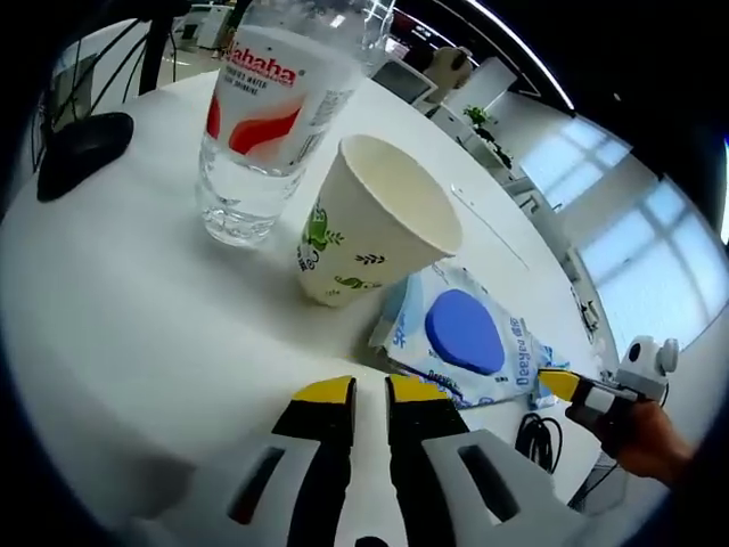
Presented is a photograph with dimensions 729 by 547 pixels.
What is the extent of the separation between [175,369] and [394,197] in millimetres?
137

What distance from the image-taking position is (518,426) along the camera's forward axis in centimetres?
18.7

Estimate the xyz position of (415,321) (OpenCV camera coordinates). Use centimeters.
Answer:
(3.0, 3.4, 16.1)

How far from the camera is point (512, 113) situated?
4.083 meters

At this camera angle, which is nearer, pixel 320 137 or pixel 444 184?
pixel 320 137

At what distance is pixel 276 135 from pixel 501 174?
3.457 metres

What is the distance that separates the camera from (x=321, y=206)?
0.325 feet

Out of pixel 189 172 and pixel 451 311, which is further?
pixel 451 311

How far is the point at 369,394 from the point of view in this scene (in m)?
0.126

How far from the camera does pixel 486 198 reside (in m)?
0.565

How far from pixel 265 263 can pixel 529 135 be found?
525.8cm

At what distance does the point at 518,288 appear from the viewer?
36.7cm

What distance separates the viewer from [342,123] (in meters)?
0.296

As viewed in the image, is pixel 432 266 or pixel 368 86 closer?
pixel 432 266

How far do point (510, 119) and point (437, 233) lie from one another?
614.6 centimetres

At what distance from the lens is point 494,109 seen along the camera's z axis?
179.40 inches

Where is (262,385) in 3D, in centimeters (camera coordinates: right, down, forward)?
(-5.2, 5.4, 9.7)
